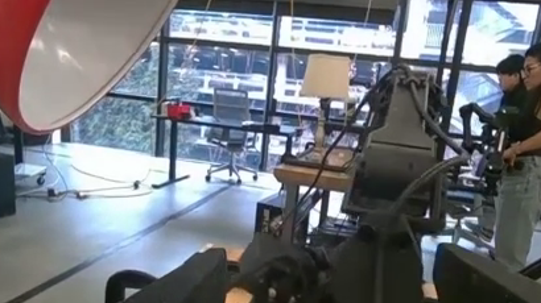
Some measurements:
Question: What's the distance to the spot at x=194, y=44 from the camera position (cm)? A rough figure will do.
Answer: roughly 506 centimetres

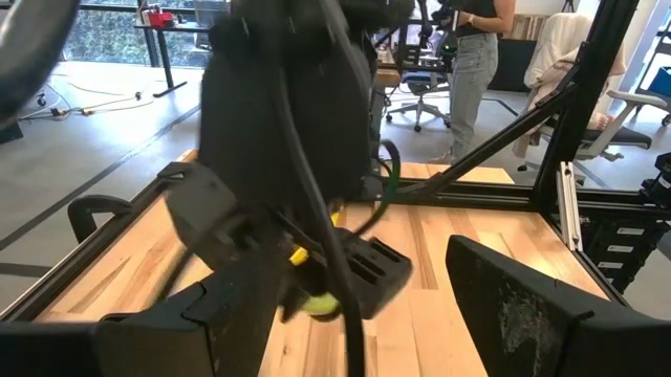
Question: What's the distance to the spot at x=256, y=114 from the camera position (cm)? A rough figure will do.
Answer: roughly 11 centimetres

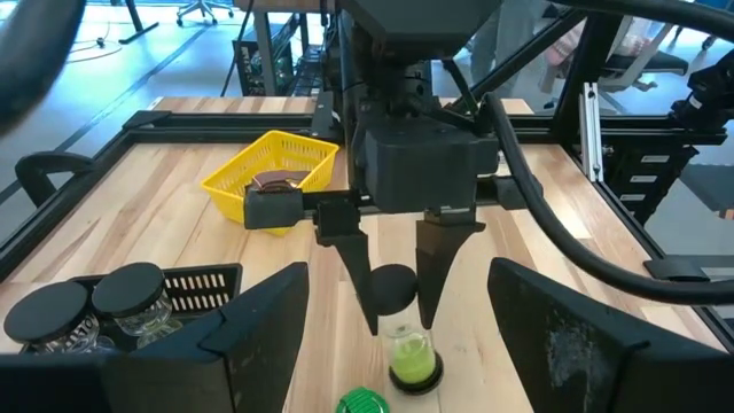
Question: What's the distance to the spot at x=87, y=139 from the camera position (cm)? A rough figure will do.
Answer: roughly 228 centimetres

